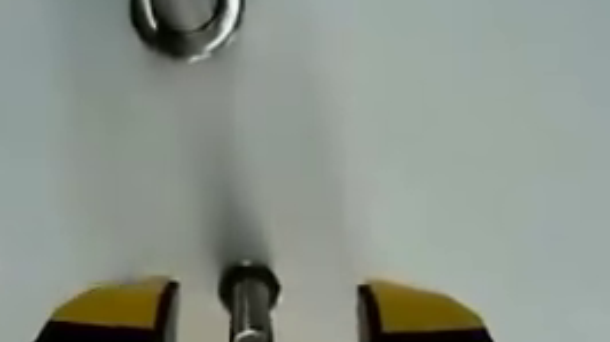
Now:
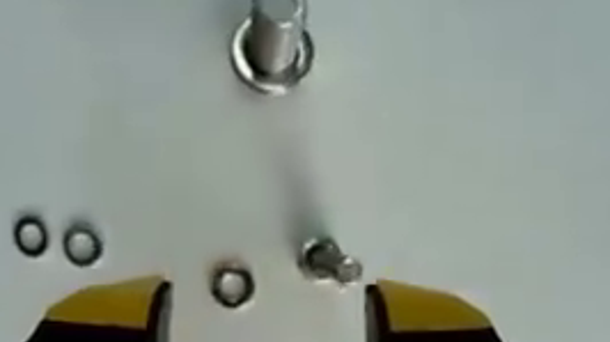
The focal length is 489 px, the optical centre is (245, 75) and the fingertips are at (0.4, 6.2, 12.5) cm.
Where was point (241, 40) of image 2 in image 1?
out of view
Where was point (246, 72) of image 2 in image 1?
[152, 31]
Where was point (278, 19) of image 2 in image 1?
out of view
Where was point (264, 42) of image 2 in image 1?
out of view
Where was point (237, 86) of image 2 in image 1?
[147, 51]
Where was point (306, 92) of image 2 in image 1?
[241, 59]
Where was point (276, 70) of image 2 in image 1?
[189, 27]
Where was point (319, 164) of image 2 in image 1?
[251, 144]
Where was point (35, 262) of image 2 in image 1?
out of view
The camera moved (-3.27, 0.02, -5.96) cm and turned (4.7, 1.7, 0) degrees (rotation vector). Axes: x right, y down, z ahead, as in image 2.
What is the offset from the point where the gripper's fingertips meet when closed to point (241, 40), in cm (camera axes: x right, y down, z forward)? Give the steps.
Same point in image 1: out of view, so can't triangulate
Depth by eye ≈ 21.1 cm
Right of the camera = (x - centre x) · depth / focal length = (241 - 245) · 21.1 / 489 = -0.2 cm
Down from the camera = (y - centre y) · depth / focal length = (40 - 75) · 21.1 / 489 = -1.5 cm
Offset = (right, down, depth) - fingertips = (-0.2, -1.5, 21.1) - (0.4, 6.2, 12.5) = (-0.6, -7.7, 8.6) cm
If I closed now, would that point be between the fingertips? no
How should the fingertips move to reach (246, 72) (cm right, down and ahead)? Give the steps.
Same point in image 1: (152, 31)
Lens distortion: small
Without the rotation = (152, 31) rotated by (-4.7, -1.7, 0) degrees = (137, 71)
Shift in x = 137 - 246 = -109 px
Pixels from centre = 137 - 245 = -108 px
Depth = (focal length · move right - pixels from centre · move ahead) / shift = (489 · (-3.27) - (-108) · (-5.96)) / (-109) = (-1599.03 - 643.68) / (-109) = -2242.71 / (-109) = 20.6 cm
Right of the camera = (x - centre x) · depth / focal length = (246 - 245) · 20.6 / 489 = 0.0 cm
Down from the camera = (y - centre y) · depth / focal length = (72 - 75) · 20.6 / 489 = -0.1 cm
Offset = (right, down, depth) - fingertips = (0.0, -0.1, 20.6) - (0.4, 6.2, 12.5) = (-0.4, -6.3, 8.1) cm
If I closed now, would that point be between the fingertips? no
